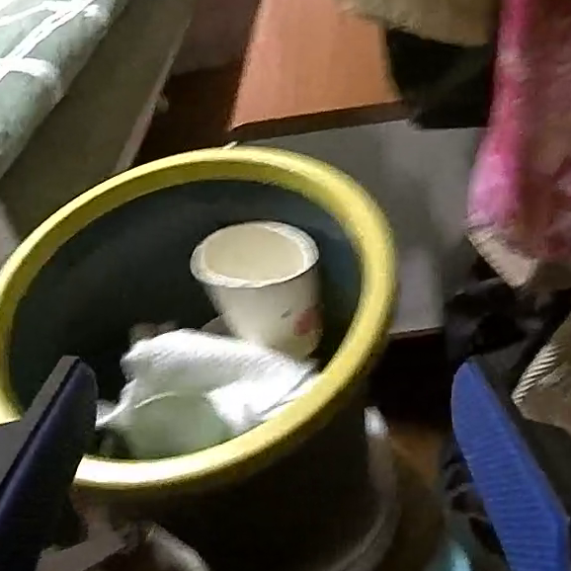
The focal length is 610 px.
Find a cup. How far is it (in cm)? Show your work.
Position in the image: (258, 270)
Opposite edges: (254, 221), (256, 343)
Span in pixels = sqrt((256 - 254)**2 + (343 - 221)**2) = 122 px
Physical span ~ 7.7 cm
Depth = focal length * physical span / span in pixels = 610 * 7.7 / 122 = 38.5 cm
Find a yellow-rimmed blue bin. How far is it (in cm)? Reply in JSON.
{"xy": [126, 261], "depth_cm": 40.1}
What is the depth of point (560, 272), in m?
0.288
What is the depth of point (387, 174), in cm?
66.8
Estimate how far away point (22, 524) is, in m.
0.072
